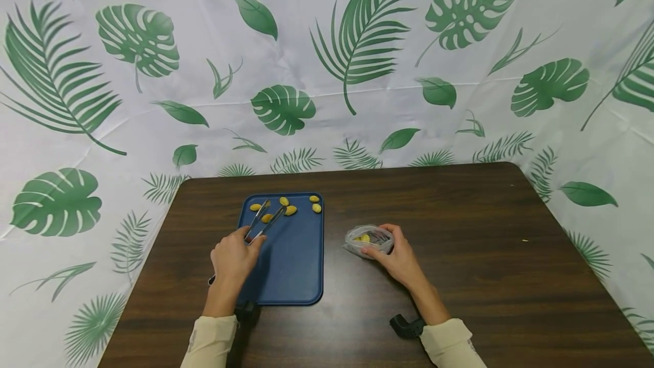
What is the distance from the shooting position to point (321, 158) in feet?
2.328

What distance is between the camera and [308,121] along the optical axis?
608 millimetres

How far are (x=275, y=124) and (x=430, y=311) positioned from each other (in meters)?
0.553

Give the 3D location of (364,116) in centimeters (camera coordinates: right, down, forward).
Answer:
(9.9, -18.8, 60.0)

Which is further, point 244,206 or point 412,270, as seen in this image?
point 244,206

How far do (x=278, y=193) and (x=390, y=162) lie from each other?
0.344 meters

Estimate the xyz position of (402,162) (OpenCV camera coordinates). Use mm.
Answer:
(234, -73, 730)

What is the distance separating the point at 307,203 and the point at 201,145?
0.343m

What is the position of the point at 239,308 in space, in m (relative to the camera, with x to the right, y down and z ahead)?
(-0.163, 0.264, 0.470)

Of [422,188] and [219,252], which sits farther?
[422,188]

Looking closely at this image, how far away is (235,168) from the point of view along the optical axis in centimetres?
74.1

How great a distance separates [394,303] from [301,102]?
20.60 inches

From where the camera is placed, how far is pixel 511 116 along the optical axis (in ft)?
2.020

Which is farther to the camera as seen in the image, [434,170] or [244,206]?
[434,170]

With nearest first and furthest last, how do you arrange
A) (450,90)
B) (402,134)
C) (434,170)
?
(450,90) < (402,134) < (434,170)

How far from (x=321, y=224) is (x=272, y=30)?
18.44 inches

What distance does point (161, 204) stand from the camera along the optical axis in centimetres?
68.0

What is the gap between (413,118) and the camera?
60.6cm

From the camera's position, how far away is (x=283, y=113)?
585 millimetres

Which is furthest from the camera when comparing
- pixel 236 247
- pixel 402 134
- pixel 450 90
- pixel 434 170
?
pixel 434 170

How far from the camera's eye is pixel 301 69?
0.502 meters

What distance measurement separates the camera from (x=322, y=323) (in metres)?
0.494

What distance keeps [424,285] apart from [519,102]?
52.8 cm
